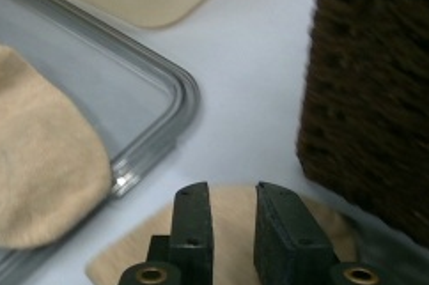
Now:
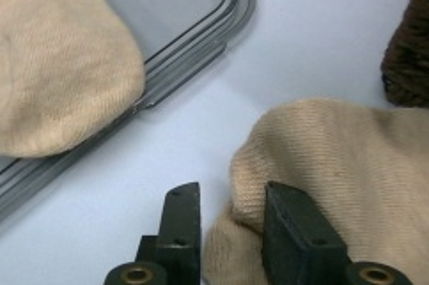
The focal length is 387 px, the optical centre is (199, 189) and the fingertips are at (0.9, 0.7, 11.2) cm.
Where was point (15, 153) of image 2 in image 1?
[12, 246]
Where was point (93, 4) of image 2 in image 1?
[69, 118]
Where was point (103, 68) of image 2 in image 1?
[78, 173]
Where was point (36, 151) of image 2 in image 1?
[28, 244]
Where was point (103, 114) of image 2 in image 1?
[79, 211]
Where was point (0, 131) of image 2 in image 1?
[1, 230]
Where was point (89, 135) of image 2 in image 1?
[68, 229]
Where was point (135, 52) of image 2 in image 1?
[103, 156]
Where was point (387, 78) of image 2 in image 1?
[301, 161]
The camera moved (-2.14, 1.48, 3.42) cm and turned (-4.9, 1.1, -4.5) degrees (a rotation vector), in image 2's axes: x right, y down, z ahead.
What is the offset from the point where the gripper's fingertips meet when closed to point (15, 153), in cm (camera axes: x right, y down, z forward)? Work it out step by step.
Same point in image 1: (12, 246)
Lens distortion: small
With the camera's turn undone = (12, 246) rotated by (4.9, -1.1, 4.5) degrees = (2, 198)
Shift in y = 198 - 153 = 45 px
Pixels from centre = 198 - 189 = 9 px
Depth = (focal length * move down - pixels from centre * move ahead) / shift = (387 * 1.48 - 9 * 3.42) / 45 = (572.76 - 30.78) / 45 = 541.98 / 45 = 12.0 cm
Right of the camera = (x - centre x) * depth / focal length = (15 - 199) * 12.0 / 387 = -5.7 cm
Down from the camera = (y - centre y) * depth / focal length = (153 - 189) * 12.0 / 387 = -1.1 cm
Offset = (right, down, depth) - fingertips = (-5.7, -1.1, 12.0) - (0.9, 0.7, 11.2) = (-6.6, -1.8, 0.8) cm
Between the fingers? no
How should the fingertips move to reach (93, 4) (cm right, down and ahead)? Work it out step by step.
Same point in image 1: (69, 118)
Lens distortion: small
With the camera's turn undone = (69, 118) rotated by (4.9, -1.1, 4.5) degrees = (65, 72)
Shift in y = 72 - 4 = 68 px
Pixels from centre = 72 - 189 = -117 px
Depth = (focal length * move down - pixels from centre * move ahead) / shift = (387 * 1.48 - (-117) * 3.42) / 68 = (572.76 - (-400.14)) / 68 = 972.9 / 68 = 14.3 cm
Right of the camera = (x - centre x) * depth / focal length = (93 - 199) * 14.3 / 387 = -3.9 cm
Down from the camera = (y - centre y) * depth / focal length = (4 - 189) * 14.3 / 387 = -6.8 cm
Offset = (right, down, depth) - fingertips = (-3.9, -6.8, 14.3) - (0.9, 0.7, 11.2) = (-4.8, -7.5, 3.1) cm
Between the fingers? no
